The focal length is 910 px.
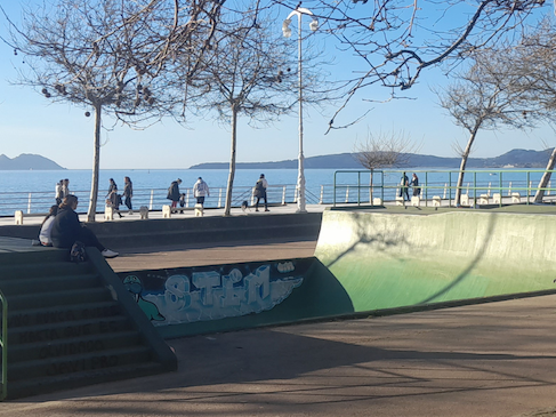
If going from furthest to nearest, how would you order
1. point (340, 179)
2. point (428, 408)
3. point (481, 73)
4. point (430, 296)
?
point (481, 73) → point (340, 179) → point (430, 296) → point (428, 408)

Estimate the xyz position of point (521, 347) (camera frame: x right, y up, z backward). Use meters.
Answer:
(2.86, -1.63, -10.62)

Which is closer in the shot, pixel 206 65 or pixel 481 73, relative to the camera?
pixel 206 65

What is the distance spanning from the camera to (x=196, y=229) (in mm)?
30291

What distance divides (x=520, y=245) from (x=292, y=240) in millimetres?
13077

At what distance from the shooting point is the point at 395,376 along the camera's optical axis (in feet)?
30.4

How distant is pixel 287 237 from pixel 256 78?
5829mm

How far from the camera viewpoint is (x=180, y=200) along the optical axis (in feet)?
129

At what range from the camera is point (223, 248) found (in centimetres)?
2653

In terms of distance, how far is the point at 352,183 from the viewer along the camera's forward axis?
29171 millimetres

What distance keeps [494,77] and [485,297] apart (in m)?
25.9

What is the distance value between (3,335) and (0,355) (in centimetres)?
72

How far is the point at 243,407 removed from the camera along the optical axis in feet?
26.9

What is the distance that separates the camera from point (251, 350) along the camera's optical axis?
36.1 feet

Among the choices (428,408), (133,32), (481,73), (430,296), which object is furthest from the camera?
(481,73)

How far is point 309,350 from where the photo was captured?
10912mm

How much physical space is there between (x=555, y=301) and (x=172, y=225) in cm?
1683

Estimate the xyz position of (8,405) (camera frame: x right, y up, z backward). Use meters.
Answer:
(-2.46, -1.79, -8.71)

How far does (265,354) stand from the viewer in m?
10.7

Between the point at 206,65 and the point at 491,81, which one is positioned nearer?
the point at 206,65

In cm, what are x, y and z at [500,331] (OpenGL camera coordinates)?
(292, -161, -1182)

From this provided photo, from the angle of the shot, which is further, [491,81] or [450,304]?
[491,81]

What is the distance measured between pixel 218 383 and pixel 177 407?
1.02m
